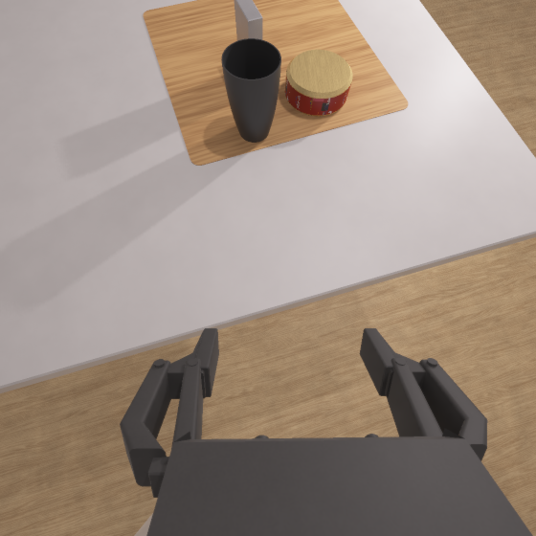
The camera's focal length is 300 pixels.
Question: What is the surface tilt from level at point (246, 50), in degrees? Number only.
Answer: 89

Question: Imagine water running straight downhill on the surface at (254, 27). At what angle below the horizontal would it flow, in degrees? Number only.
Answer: 90

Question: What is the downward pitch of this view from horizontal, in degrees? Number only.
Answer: 70

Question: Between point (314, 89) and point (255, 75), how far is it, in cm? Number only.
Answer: 7.5

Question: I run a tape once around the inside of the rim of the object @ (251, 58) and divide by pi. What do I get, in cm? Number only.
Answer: 5.8

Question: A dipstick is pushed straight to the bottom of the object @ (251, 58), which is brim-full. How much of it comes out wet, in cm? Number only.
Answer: 8.6

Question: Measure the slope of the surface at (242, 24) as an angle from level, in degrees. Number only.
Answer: 89

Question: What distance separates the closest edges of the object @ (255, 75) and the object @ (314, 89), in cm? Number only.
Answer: 3.7

